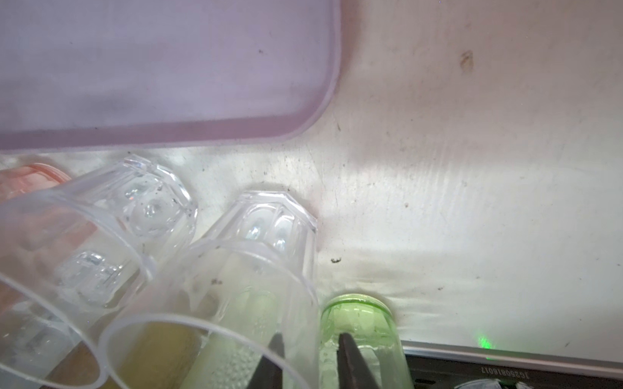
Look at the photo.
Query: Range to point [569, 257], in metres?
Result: 0.146 m or so.
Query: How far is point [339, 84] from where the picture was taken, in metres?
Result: About 0.120 m.
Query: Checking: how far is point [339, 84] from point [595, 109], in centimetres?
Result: It comes to 10.8 cm.
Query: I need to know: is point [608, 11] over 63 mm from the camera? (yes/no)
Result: Yes
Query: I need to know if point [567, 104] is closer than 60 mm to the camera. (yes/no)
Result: No
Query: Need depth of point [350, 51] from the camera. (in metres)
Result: 0.112 m or so.
